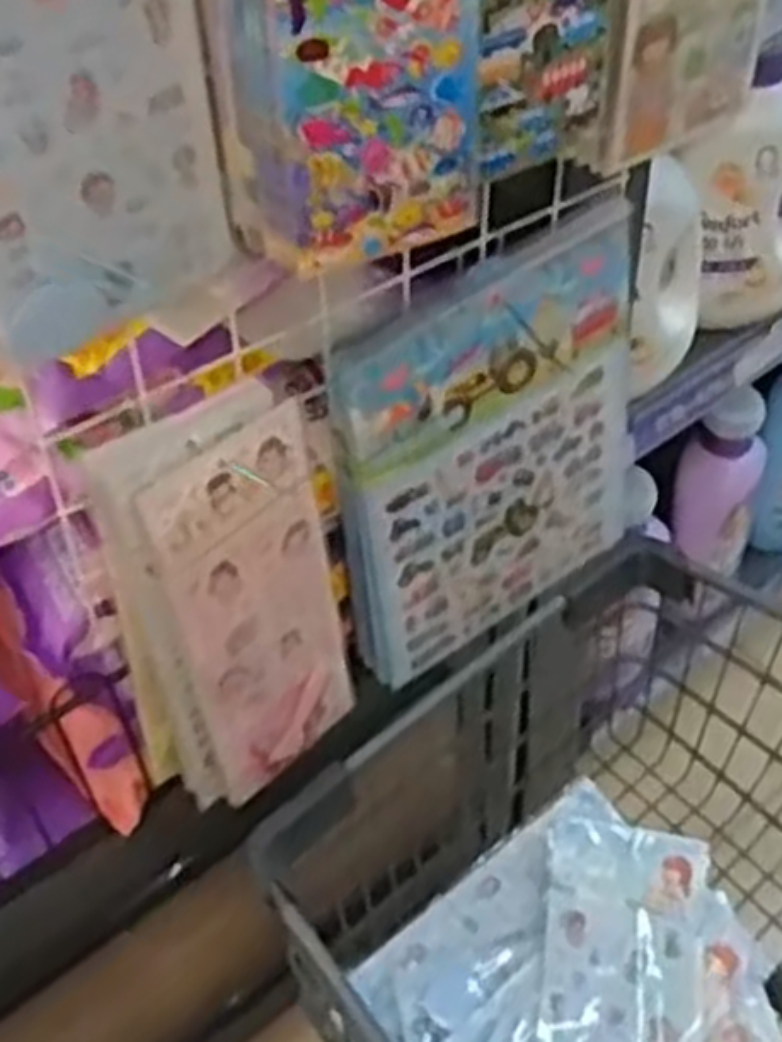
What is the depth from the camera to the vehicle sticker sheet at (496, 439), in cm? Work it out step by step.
Edge pixels: (616, 193), (388, 685)
Real span across the view ≈ 37.2 cm
Apparent span = √((616 − 388)² + (685 − 193)²) = 542 px
Focal length ≈ 1280 px
Depth = focal length × real span ÷ apparent span = 1280 × 37.2 ÷ 542 = 87.9 cm
